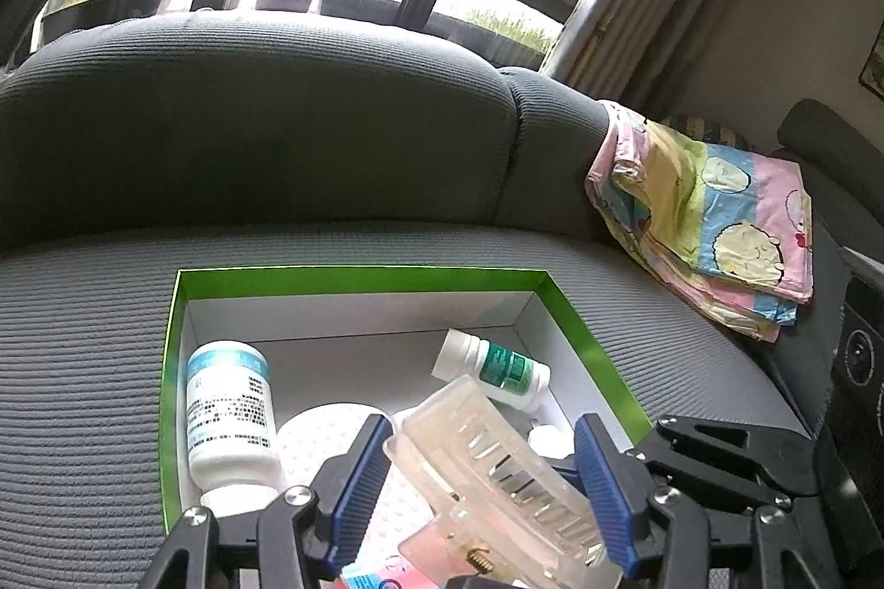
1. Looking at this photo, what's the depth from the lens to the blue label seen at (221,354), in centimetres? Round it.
16 centimetres
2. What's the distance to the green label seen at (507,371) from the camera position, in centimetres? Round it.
26 centimetres
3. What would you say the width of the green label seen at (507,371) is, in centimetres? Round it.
3 centimetres
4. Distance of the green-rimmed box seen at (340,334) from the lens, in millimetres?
258 millimetres
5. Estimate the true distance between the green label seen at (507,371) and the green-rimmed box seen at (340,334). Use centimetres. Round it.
12 centimetres
